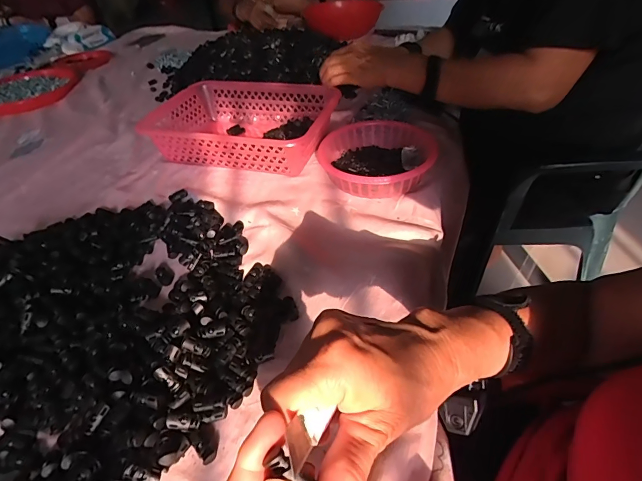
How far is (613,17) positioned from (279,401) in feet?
2.17

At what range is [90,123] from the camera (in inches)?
30.89

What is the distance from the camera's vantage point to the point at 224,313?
386mm

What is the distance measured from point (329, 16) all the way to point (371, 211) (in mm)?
945

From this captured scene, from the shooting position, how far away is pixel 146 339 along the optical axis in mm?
370

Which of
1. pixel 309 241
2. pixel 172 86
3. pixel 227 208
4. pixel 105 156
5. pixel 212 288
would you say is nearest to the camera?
pixel 212 288

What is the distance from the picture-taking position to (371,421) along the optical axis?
19.9cm

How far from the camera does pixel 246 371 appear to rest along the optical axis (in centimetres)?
35.7

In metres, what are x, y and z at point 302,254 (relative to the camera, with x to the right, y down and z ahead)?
(-0.023, 0.017, 0.460)

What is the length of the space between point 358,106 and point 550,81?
13.92 inches

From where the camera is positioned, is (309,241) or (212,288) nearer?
(212,288)

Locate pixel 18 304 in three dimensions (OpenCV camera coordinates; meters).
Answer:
(-0.311, 0.066, 0.391)

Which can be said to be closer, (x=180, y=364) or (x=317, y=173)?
(x=180, y=364)

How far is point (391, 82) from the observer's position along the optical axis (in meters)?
0.64

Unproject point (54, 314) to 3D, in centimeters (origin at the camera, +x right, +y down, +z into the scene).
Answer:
(-27.0, 7.5, 38.5)

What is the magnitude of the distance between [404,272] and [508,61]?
1.226ft

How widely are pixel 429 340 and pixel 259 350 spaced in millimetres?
192

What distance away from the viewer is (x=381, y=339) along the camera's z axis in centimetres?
22.3

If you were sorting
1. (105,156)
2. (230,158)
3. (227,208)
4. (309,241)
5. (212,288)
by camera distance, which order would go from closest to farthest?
(212,288)
(309,241)
(227,208)
(230,158)
(105,156)

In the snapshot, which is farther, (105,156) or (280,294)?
(105,156)

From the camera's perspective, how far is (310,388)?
0.19m

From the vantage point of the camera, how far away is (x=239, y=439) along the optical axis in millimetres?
318

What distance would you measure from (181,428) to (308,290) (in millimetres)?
180
